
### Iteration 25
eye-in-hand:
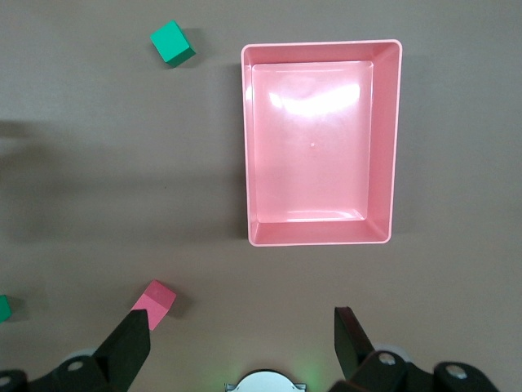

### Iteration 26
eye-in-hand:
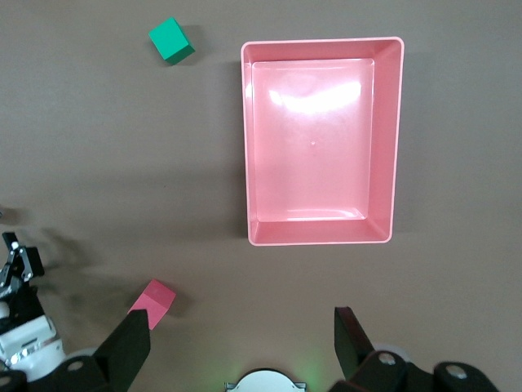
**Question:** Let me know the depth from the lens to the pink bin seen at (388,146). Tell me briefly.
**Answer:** Roughly 20.4 inches from the viewpoint.

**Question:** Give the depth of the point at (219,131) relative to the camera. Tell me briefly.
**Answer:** Somewhere near 23.2 inches.

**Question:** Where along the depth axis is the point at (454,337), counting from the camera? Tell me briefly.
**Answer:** Around 27.0 inches.

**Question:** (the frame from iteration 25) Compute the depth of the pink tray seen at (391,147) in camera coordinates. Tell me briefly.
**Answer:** Depth: 20.1 inches.

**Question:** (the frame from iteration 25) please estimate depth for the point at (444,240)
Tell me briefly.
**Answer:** Roughly 25.0 inches from the viewpoint.

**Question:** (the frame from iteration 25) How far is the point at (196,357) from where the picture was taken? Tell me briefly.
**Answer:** Depth: 28.0 inches.

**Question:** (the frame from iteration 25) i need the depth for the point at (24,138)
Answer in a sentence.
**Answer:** The camera is 23.7 inches from the point at (24,138).

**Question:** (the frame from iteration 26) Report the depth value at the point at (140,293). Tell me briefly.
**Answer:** Close to 26.5 inches.

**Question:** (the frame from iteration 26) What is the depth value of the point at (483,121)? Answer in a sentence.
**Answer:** It's about 22.6 inches away.

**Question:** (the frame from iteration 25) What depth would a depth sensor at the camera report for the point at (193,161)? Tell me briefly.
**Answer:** Looks like 24.0 inches.

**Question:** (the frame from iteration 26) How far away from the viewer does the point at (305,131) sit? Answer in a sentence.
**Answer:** I'd estimate 23.1 inches.

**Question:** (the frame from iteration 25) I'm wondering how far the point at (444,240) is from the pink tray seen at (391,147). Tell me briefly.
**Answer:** 10.4 inches or so.

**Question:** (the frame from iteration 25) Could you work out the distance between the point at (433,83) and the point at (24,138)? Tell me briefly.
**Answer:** Around 30.5 inches.

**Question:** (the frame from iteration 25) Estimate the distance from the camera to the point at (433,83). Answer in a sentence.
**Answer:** It's roughly 22.3 inches from the lens.

